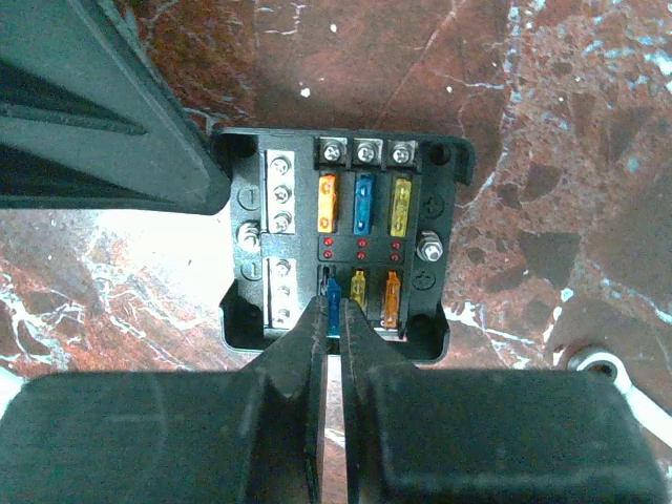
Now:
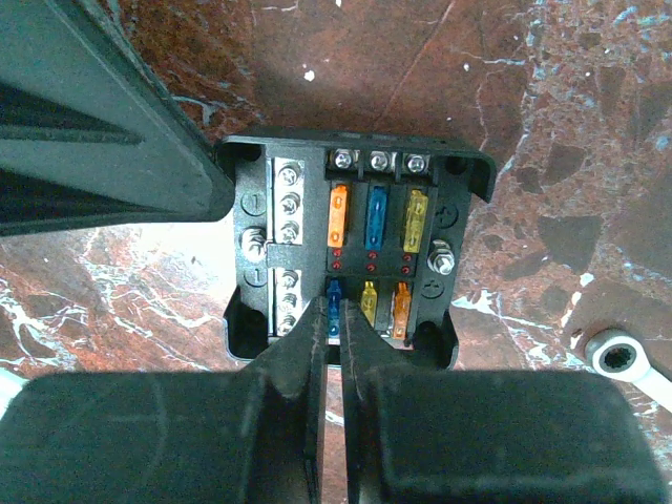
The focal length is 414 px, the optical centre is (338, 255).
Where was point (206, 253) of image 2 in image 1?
[201, 255]
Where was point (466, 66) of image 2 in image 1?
[449, 88]
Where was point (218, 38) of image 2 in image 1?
[224, 56]
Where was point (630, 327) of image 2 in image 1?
[611, 344]
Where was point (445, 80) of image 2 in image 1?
[430, 100]
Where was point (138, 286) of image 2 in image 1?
[135, 286]
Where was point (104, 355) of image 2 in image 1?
[97, 354]
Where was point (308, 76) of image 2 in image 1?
[304, 92]
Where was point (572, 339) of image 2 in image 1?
[555, 355]
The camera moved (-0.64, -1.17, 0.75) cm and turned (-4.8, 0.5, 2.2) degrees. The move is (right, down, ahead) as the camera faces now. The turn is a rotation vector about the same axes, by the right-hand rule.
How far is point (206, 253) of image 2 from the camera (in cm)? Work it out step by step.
In image 1: (201, 255)
Lens distortion: small
Without the rotation = (201, 255) rotated by (4.8, -0.5, -2.2) degrees = (196, 226)
Shift in y = 226 − 253 = -27 px
Pixels from centre = 226 − 255 = -29 px
Depth = (focal length × move down − pixels from centre × move ahead) ÷ shift = (414 × (-1.17) − (-29) × 0.75) ÷ (-27) = (-484.38 − (-21.75)) ÷ (-27) = -462.63 ÷ (-27) = 17.1 cm
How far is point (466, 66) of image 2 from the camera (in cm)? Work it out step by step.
In image 1: (449, 88)
Lens distortion: small
Without the rotation = (449, 88) rotated by (4.8, -0.5, -2.2) degrees = (442, 42)
Shift in x = 442 − 466 = -24 px
Pixels from centre = 442 − 338 = 104 px
Depth = (focal length × move right − pixels from centre × move ahead) ÷ shift = (414 × (-0.64) − 104 × 0.75) ÷ (-24) = (-264.96 − 78) ÷ (-24) = -342.96 ÷ (-24) = 14.3 cm
